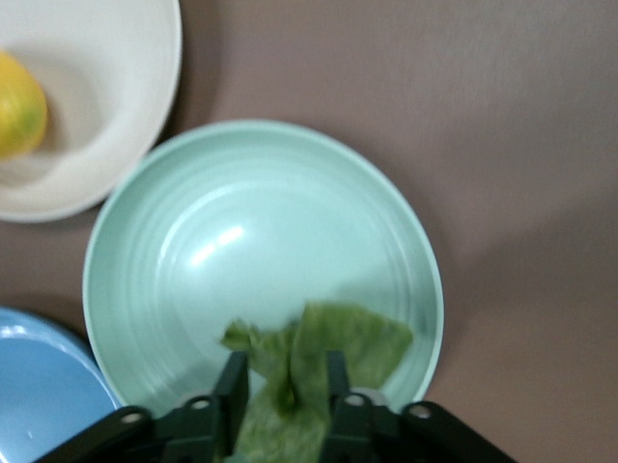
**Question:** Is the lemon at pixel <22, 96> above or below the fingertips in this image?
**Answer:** above

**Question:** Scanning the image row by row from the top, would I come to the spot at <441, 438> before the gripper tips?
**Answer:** no

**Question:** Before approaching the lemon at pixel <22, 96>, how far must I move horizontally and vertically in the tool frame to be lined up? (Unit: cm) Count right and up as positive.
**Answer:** (-12.9, 12.3)

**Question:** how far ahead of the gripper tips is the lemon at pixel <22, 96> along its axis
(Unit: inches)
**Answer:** 1.2

